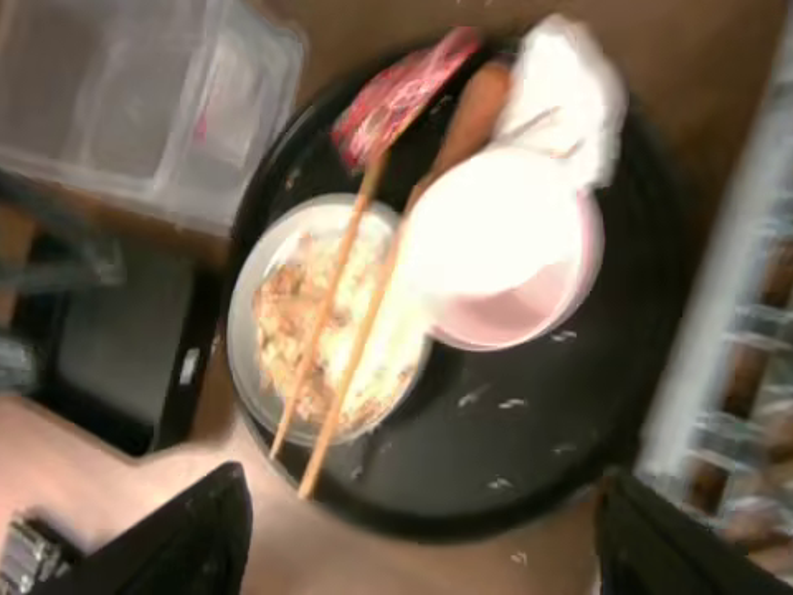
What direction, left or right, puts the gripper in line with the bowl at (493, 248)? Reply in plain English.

Relative to the end effector, the bowl at (493, 248) falls on the right.

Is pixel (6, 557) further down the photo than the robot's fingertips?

Yep.

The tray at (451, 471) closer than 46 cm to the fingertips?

yep

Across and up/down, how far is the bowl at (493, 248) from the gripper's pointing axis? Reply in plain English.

The alignment correction needed for the bowl at (493, 248) in the gripper's own frame is 5.4 cm to the right and 5.5 cm down.

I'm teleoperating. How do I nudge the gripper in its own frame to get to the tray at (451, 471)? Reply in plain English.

The hand-frame displacement from the fingertips to the tray at (451, 471) is 2.5 cm to the right, 19.3 cm down and 21.5 cm forward.

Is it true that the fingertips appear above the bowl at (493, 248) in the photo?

Nope.

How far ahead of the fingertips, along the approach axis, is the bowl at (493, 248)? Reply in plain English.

In the gripper's forward direction, the gap from the tips to the bowl at (493, 248) measures 28.6 cm.

